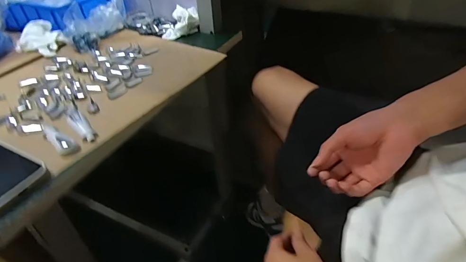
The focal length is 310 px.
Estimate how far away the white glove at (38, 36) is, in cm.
69.9
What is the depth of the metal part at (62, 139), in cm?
44.4
